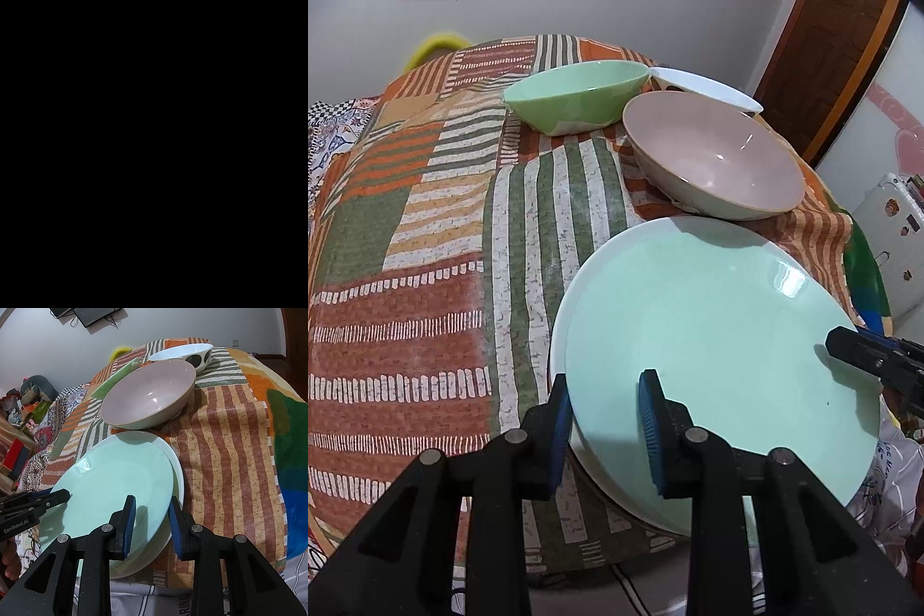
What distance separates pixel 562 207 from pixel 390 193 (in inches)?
6.87

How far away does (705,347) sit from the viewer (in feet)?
0.472

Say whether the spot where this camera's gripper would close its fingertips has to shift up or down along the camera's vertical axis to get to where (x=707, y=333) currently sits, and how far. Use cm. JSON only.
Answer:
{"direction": "up", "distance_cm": 2.1}

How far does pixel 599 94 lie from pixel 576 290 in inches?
6.24

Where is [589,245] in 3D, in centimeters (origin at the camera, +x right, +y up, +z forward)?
(-1.6, 3.9, 17.9)

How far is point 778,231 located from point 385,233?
1.049 feet

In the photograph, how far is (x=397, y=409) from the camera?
132 millimetres

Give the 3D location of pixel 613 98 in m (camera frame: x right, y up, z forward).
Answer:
(-0.001, 0.166, 0.188)

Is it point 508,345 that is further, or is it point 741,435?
point 508,345

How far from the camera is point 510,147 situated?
228mm

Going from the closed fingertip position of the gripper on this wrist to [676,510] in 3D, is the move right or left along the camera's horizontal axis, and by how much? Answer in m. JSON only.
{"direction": "right", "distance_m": 0.029}

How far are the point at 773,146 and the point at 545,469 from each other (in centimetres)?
28.6

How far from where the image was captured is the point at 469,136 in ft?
0.768

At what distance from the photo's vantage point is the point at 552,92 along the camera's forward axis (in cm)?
24.8

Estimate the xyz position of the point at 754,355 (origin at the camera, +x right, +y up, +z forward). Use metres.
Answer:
(0.077, -0.027, 0.147)

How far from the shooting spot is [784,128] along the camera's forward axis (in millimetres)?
1512

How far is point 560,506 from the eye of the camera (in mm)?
117

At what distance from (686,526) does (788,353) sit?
112 millimetres

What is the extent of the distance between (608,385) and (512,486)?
2.73 inches

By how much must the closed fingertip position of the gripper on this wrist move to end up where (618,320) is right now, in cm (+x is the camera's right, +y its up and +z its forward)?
(0.5, 2.8, 0.8)

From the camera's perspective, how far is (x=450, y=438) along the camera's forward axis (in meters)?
0.132

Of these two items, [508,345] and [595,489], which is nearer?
[595,489]

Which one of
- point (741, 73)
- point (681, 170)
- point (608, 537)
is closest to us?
point (608, 537)

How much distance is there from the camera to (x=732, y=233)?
0.179m

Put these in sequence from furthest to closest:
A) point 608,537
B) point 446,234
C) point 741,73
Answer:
point 741,73, point 446,234, point 608,537

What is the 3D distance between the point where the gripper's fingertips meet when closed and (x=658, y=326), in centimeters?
3.7
